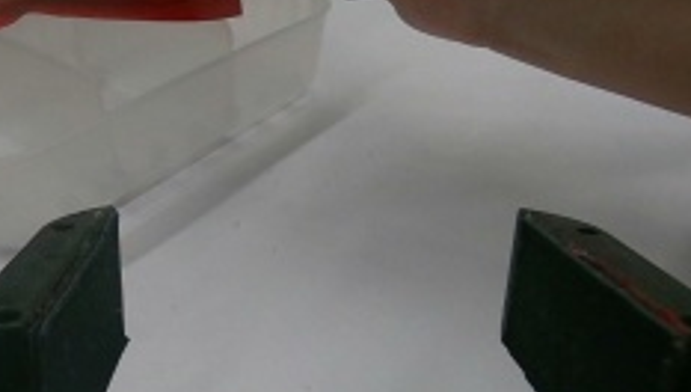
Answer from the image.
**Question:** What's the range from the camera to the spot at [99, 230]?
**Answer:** Roughly 0.090 metres

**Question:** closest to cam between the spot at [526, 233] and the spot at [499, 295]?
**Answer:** The spot at [526, 233]

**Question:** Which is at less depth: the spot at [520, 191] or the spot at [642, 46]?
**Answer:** The spot at [642, 46]

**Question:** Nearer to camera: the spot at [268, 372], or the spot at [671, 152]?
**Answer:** The spot at [268, 372]

